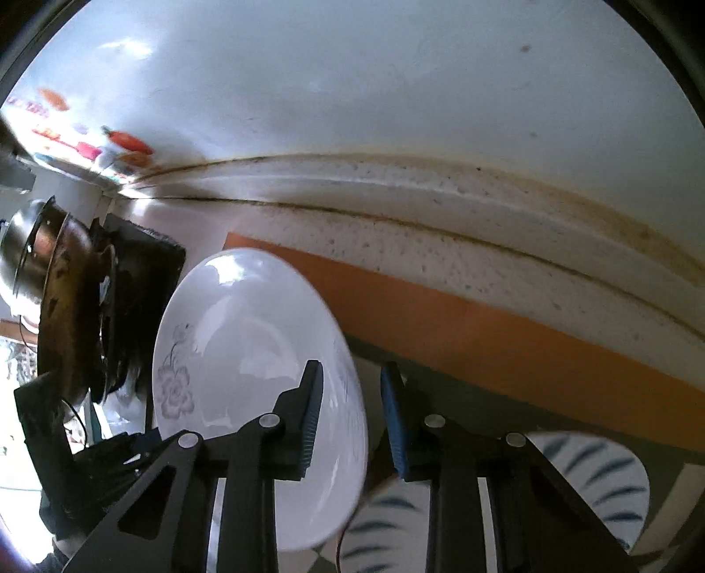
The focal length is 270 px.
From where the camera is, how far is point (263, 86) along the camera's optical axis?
8.8 cm

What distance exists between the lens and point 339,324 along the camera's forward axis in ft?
0.488

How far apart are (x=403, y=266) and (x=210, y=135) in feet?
0.493

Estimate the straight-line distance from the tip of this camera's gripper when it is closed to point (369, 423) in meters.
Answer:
0.031

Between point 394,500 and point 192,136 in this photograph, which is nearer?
point 394,500

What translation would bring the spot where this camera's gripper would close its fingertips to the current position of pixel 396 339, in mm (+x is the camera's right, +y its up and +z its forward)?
(21, 16, 5)

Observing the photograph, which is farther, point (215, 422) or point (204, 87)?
point (215, 422)

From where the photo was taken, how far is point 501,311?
0.114 meters

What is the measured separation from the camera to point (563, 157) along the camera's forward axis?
0.208 ft

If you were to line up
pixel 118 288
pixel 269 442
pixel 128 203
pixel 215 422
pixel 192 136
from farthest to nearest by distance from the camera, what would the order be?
pixel 128 203
pixel 118 288
pixel 215 422
pixel 192 136
pixel 269 442

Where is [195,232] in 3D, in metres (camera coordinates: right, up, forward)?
(-0.152, 0.065, 0.230)

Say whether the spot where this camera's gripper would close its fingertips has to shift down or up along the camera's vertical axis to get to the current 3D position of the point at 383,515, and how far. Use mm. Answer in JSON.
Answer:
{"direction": "down", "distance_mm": 84}

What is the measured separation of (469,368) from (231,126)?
18.3 cm

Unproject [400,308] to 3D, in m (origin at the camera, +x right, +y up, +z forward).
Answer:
(0.025, -0.005, 0.136)

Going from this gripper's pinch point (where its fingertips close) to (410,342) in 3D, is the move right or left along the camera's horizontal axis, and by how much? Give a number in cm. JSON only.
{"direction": "right", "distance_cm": 2.8}

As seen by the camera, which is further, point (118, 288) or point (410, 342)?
point (118, 288)

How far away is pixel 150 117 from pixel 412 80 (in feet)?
0.618

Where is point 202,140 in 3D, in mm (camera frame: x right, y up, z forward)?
(-104, 111, 147)

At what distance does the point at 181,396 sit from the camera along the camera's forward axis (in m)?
0.186

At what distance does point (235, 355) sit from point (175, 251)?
0.507 ft

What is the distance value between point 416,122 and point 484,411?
0.128 metres

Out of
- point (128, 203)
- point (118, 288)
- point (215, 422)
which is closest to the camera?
point (215, 422)

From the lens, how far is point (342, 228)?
6.16 inches

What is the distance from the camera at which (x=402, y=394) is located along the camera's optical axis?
92 mm

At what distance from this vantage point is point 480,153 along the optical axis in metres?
0.086

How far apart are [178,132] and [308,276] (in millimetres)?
151

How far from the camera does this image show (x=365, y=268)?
0.483ft
